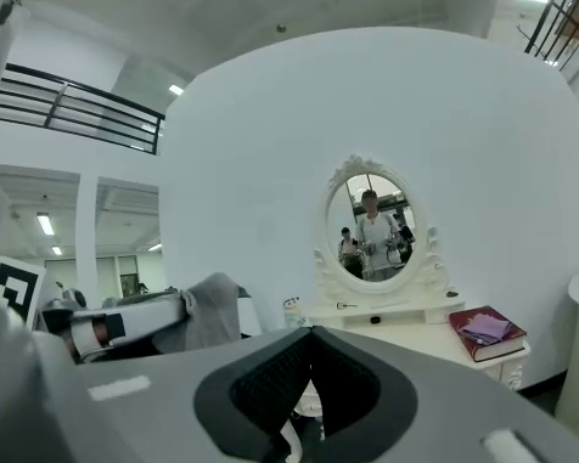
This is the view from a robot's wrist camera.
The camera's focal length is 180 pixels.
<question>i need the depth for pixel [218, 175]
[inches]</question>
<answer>Depth: 57.1 inches.</answer>
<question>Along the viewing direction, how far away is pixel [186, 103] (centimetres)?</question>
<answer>It's about 199.8 centimetres away.</answer>
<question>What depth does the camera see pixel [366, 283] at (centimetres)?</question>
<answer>I'd estimate 84.6 centimetres.</answer>
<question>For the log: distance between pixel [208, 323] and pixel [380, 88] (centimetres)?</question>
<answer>Approximately 129.1 centimetres.</answer>
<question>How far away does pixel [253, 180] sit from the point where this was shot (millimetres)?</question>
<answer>Roughly 1236 millimetres.</answer>
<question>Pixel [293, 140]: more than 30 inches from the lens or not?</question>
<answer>Yes</answer>
